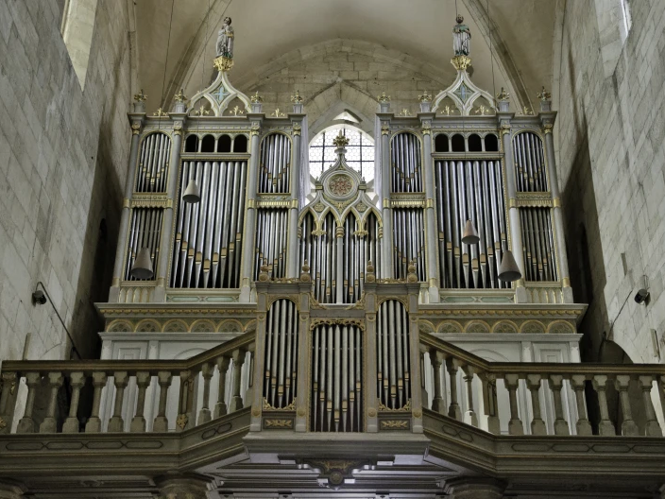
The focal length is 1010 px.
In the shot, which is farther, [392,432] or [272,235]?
[272,235]

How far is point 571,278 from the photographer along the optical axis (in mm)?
17200

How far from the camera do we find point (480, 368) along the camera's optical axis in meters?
11.9

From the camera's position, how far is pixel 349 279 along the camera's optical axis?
15881 mm

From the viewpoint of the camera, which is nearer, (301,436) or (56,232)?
(301,436)

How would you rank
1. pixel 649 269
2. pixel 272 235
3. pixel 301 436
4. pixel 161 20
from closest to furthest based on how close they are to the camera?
1. pixel 301 436
2. pixel 649 269
3. pixel 272 235
4. pixel 161 20

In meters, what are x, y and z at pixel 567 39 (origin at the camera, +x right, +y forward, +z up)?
(4.23, 18.12, 3.79)

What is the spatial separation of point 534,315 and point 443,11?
27.1ft

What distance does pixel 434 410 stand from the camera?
1115 centimetres

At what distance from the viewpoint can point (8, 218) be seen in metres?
11.9

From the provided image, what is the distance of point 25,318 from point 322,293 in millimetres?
4832

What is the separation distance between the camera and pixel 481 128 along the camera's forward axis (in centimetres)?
1745

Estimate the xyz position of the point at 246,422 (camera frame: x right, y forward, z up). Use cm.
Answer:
(-94, 1101, -189)

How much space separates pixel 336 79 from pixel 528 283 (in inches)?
330

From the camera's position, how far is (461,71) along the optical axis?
1806 centimetres

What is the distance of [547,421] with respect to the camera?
14.0 meters

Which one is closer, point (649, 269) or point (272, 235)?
point (649, 269)

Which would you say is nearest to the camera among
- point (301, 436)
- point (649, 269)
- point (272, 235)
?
point (301, 436)

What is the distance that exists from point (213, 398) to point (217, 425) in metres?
3.30

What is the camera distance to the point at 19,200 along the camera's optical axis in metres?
12.3

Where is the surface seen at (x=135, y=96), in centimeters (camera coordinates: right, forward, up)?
(-347, 1778, 269)

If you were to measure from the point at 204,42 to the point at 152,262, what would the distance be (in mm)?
5925

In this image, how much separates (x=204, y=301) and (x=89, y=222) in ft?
7.36
